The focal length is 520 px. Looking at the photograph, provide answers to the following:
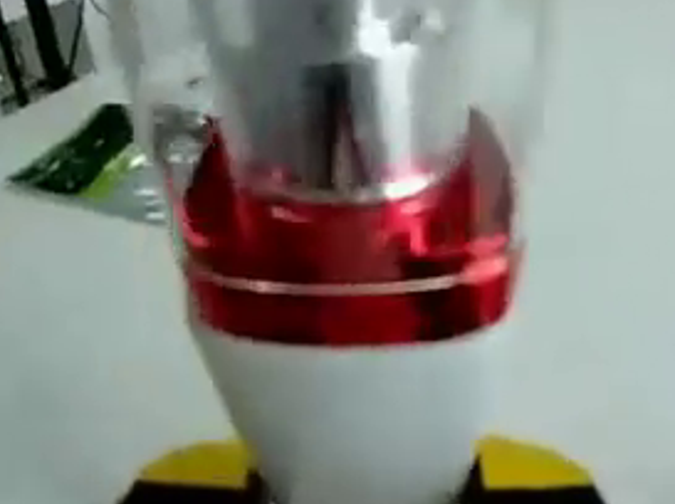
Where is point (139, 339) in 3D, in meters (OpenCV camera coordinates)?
(-0.084, 0.038, 0.206)

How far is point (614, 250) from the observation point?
0.226 metres

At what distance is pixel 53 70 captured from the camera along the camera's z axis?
0.685m

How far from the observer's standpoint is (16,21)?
1.419 metres

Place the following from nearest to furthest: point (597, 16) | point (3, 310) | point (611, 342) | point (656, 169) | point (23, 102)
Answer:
point (611, 342) < point (3, 310) < point (656, 169) < point (597, 16) < point (23, 102)

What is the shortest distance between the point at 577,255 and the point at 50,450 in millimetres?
241

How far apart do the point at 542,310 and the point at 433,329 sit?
6.53 inches

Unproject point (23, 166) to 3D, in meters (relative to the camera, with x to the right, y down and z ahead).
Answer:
(-0.235, -0.059, 0.332)

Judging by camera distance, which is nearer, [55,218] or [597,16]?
[55,218]

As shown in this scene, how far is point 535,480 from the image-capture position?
0.293 feet

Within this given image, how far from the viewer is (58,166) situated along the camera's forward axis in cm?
32.1

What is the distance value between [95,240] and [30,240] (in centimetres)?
4.7

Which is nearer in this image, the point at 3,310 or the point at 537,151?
the point at 3,310

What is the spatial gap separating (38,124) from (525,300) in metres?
0.406

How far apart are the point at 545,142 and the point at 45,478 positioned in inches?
12.67

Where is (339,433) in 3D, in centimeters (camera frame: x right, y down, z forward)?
(0.0, 2.4, 6.6)

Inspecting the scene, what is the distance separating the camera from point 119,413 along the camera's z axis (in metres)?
0.178

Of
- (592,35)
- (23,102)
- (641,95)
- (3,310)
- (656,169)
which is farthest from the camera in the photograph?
(23,102)

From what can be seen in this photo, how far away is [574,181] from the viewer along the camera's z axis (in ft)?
0.890

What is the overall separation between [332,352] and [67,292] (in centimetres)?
21.7

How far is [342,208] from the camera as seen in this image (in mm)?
55

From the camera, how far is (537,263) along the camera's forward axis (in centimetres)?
22.5

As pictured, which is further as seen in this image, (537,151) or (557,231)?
(537,151)
